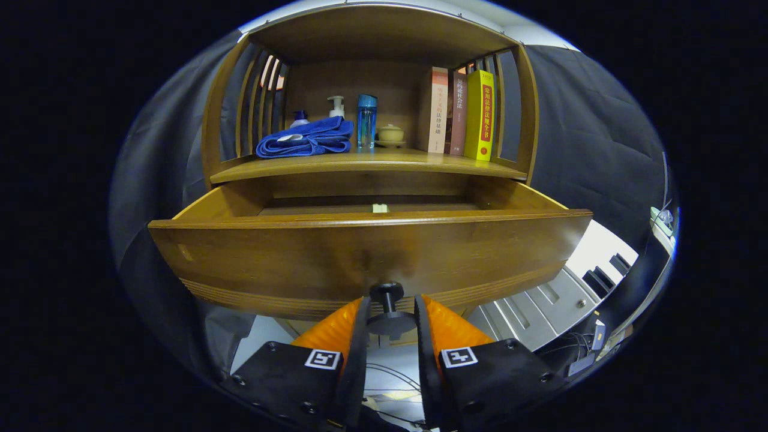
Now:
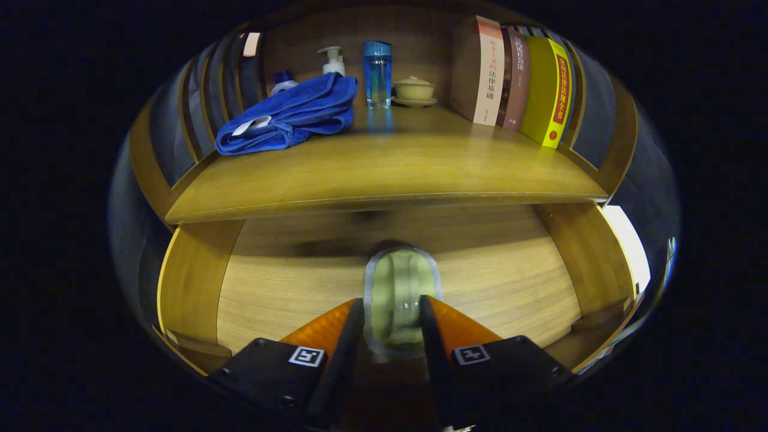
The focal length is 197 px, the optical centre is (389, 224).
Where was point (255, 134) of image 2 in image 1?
[291, 144]
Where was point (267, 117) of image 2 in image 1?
[300, 136]
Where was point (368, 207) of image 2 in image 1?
[362, 168]
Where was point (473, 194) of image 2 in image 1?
[414, 164]
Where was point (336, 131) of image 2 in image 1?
[342, 151]
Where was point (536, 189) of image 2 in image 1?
[455, 165]
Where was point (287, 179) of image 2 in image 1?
[317, 161]
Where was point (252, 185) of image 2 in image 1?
[294, 162]
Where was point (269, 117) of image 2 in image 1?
[301, 136]
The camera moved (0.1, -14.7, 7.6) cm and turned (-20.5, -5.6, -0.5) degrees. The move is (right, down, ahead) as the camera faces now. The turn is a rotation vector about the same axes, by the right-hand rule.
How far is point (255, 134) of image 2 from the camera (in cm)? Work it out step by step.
Match in image 1: (291, 144)
Lens distortion: too large to triangulate
Estimated depth ≈ 16.0 cm
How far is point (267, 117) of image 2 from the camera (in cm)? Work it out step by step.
Match in image 1: (300, 136)
Lens distortion: too large to triangulate
Estimated depth ≈ 15.3 cm
